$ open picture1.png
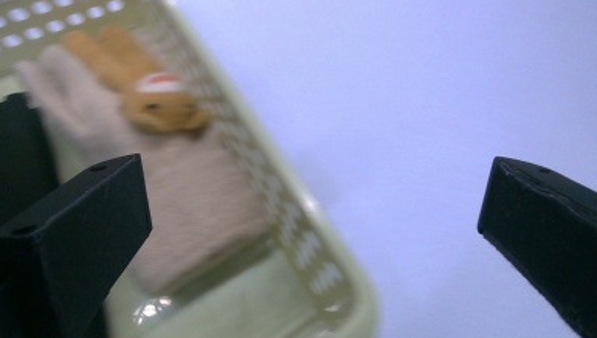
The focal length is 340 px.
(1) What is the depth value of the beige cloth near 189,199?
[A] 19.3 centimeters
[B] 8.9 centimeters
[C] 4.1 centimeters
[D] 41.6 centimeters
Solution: [A] 19.3 centimeters
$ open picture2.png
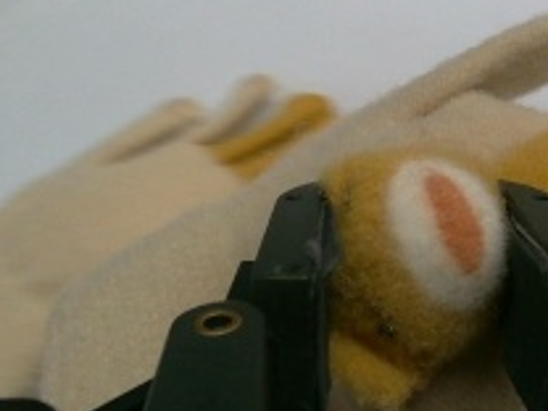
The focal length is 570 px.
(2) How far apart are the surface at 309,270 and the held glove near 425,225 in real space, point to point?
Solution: 2.2 centimeters.
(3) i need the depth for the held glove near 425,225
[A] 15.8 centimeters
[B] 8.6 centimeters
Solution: [B] 8.6 centimeters
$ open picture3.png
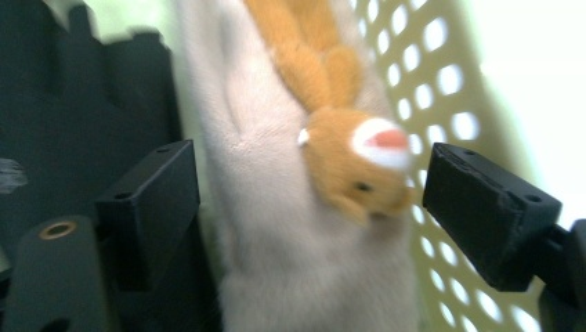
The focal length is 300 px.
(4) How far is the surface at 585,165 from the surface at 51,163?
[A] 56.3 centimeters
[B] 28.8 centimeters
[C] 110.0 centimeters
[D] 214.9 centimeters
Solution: [B] 28.8 centimeters
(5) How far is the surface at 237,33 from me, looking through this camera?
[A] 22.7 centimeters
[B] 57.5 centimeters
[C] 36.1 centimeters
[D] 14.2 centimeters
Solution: [D] 14.2 centimeters
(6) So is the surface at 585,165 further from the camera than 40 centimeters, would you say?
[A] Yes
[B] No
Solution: [B] No
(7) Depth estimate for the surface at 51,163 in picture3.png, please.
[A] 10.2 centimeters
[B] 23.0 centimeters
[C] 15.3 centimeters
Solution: [C] 15.3 centimeters
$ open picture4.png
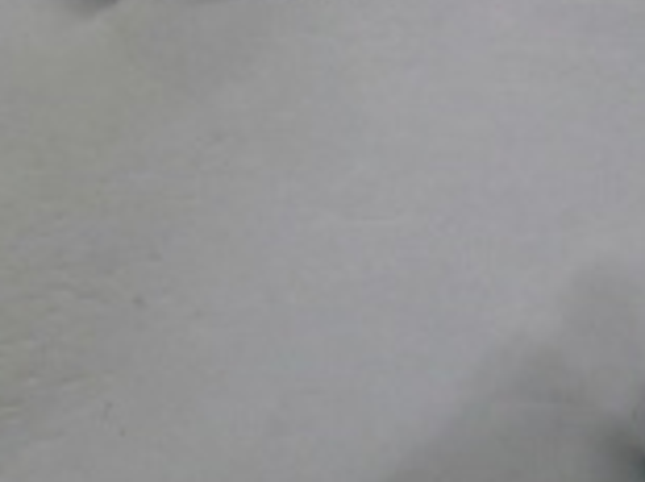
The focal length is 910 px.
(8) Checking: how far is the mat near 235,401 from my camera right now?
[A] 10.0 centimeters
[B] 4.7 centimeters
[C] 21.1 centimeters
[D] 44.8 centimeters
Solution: [A] 10.0 centimeters
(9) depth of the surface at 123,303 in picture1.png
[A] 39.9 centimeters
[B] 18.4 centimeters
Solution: [B] 18.4 centimeters
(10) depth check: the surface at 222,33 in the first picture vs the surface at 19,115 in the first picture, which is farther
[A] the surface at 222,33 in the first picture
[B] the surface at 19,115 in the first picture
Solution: [A] the surface at 222,33 in the first picture
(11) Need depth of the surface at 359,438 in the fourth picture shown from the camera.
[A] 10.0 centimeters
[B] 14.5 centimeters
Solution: [A] 10.0 centimeters
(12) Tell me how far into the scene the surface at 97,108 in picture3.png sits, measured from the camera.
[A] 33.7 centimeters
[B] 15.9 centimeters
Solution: [B] 15.9 centimeters
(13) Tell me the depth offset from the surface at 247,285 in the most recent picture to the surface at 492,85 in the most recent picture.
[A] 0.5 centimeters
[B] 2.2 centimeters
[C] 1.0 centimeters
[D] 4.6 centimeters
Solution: [B] 2.2 centimeters
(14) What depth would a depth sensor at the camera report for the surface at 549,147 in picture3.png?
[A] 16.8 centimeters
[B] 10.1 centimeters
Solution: [A] 16.8 centimeters
